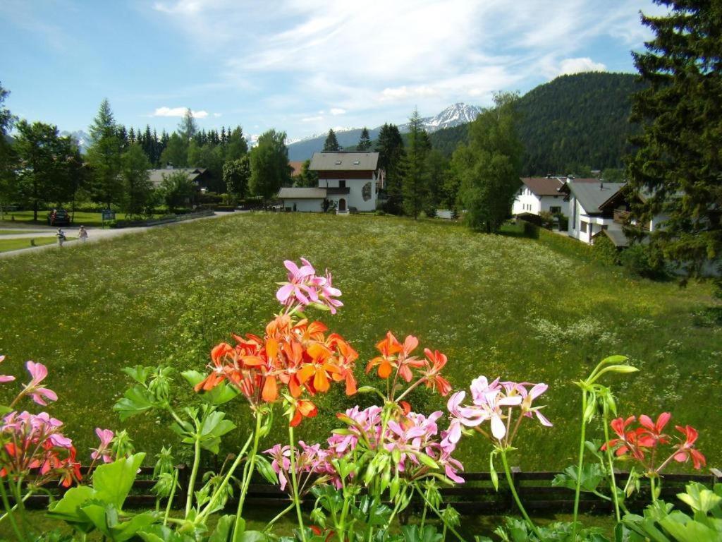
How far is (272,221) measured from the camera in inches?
1833

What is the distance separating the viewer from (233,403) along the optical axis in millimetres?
8430

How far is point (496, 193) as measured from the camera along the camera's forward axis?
4603 centimetres

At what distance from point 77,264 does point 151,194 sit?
93.1 feet

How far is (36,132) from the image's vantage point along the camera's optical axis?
1829 inches

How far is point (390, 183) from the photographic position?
75.7 m

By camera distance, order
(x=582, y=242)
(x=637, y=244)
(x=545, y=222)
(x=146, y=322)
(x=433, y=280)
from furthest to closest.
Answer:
(x=545, y=222)
(x=582, y=242)
(x=637, y=244)
(x=433, y=280)
(x=146, y=322)

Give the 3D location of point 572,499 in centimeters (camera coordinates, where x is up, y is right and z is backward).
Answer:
(-395, 367, -820)

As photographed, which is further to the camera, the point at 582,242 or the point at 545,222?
the point at 545,222

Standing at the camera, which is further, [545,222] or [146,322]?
[545,222]

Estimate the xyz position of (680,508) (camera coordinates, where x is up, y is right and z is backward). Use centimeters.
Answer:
(-352, 474, -702)

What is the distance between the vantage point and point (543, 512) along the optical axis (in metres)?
8.08

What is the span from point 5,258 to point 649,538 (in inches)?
1232

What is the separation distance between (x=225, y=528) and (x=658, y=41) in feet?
83.5

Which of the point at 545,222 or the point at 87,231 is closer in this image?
the point at 87,231

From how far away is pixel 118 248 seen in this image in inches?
1204

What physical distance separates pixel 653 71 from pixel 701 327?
11336 mm

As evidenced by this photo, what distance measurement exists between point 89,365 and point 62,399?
215cm

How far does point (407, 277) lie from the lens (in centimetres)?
2588

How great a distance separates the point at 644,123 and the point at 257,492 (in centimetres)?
2405

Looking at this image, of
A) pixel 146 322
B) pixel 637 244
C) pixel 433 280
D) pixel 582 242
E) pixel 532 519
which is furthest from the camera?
pixel 582 242

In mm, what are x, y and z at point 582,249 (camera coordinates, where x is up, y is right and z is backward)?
(1668, 17196, -36719)

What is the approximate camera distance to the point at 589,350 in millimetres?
15797
